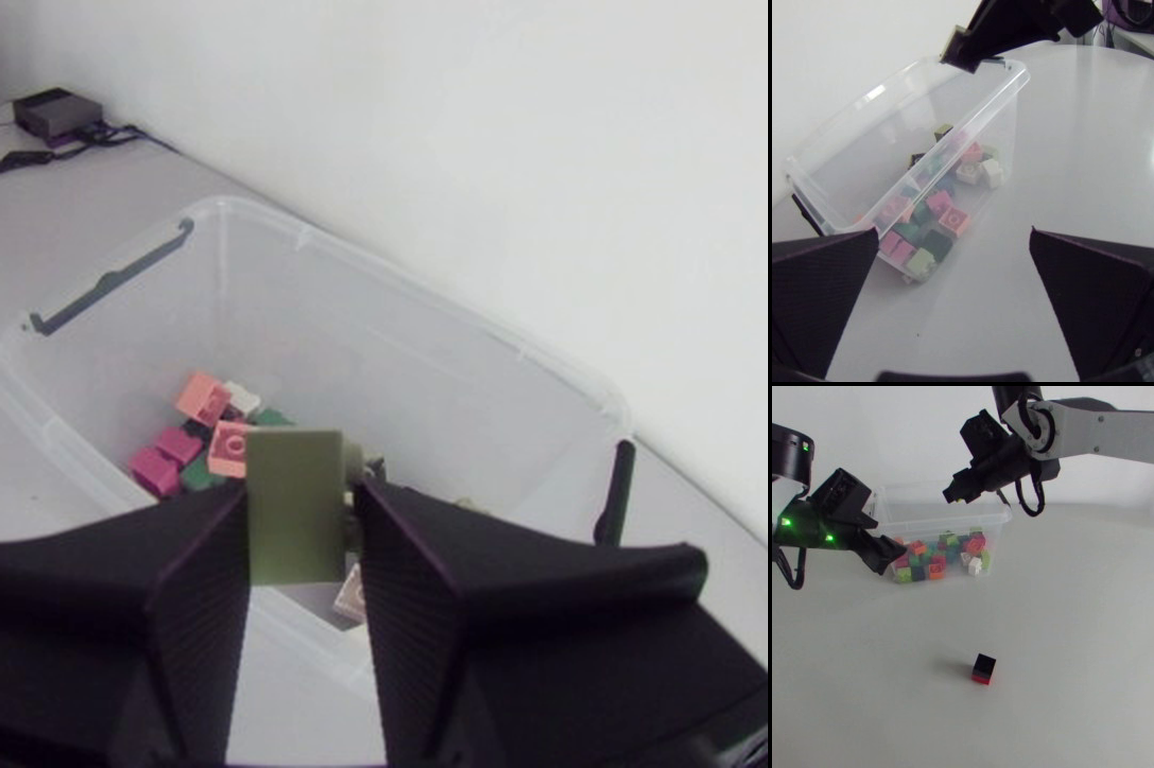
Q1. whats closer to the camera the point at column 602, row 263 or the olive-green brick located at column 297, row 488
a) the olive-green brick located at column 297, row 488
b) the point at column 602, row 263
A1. a

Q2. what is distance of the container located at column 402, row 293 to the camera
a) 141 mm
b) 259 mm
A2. b

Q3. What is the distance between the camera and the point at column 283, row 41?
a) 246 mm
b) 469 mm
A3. b

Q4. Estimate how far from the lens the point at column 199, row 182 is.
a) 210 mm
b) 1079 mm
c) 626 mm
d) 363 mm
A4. c

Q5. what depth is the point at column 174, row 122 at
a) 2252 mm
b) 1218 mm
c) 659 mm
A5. c

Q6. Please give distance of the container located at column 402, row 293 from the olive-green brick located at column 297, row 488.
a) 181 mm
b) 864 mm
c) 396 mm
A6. a

